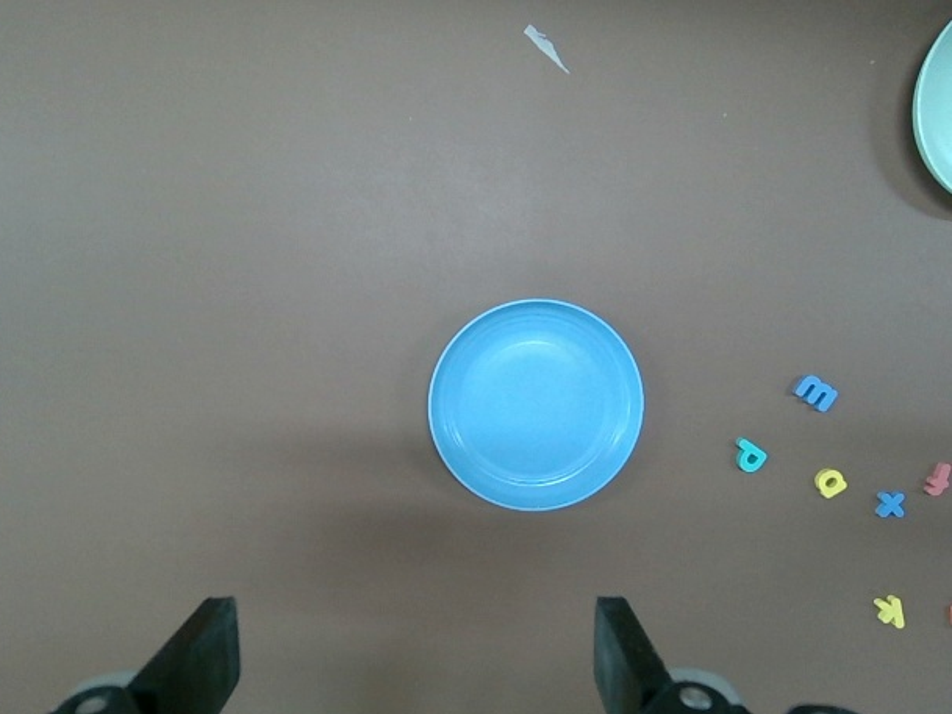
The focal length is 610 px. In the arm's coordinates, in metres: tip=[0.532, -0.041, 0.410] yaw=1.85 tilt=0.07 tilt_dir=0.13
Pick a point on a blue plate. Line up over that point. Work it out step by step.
Blue plate: at (536, 386)
Where the gripper would land: (450, 382)
Offset right in the image ≈ 0.081 m
Offset up in the image ≈ -0.008 m
Image right, in the arm's axes = (cos(yaw), sin(yaw)) = (cos(1.85), sin(1.85)) = (-0.276, 0.961)
Image up, in the arm's axes = (-sin(yaw), cos(yaw)) = (-0.961, -0.276)
Move = offset right × image right + offset up × image up = 0.081 × (-0.276, 0.961) + (-0.008) × (-0.961, -0.276) = (-0.015, 0.080) m
Goal = tip + move = (0.532, -0.041) + (-0.015, 0.080) = (0.517, 0.039) m
Distance to move = √((-0.015)² + 0.080²) = 0.081 m
Lined up already (within 0.02 m)? 0.081 ≥ 0.02, so no
